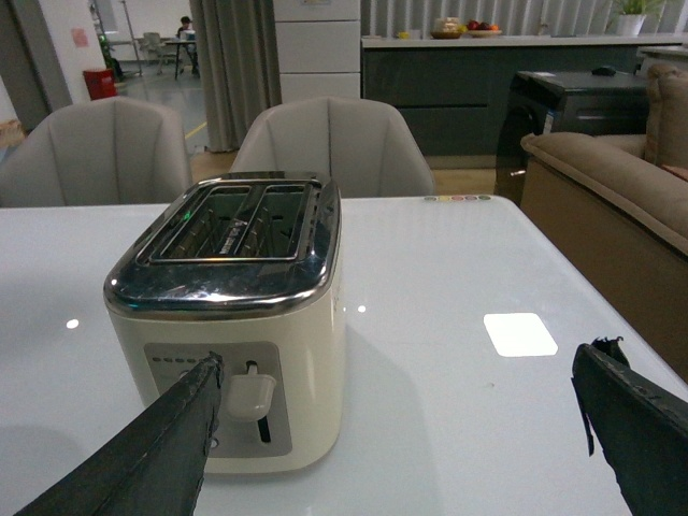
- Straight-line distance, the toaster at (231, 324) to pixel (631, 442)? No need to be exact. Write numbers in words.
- Twenty-one centimetres.
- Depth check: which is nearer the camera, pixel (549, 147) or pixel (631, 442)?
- Pixel (631, 442).
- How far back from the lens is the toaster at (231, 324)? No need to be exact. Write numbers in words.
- Twenty-six centimetres.
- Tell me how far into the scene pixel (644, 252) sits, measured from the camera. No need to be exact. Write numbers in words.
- One hundred eleven centimetres.
